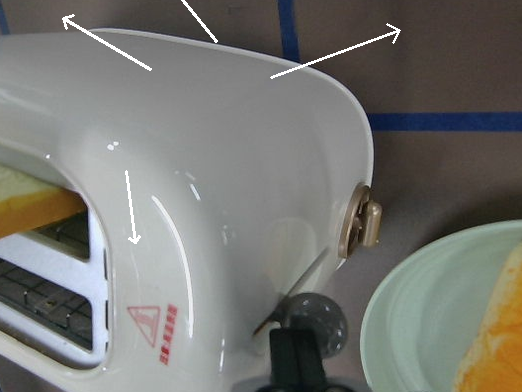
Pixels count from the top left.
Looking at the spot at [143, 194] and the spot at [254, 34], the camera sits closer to the spot at [143, 194].
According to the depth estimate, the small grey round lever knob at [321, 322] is 15.3 cm from the camera.
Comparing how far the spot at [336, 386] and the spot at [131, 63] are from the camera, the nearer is the spot at [336, 386].
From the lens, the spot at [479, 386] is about 24.6 cm away.
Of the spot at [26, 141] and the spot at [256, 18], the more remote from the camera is the spot at [256, 18].
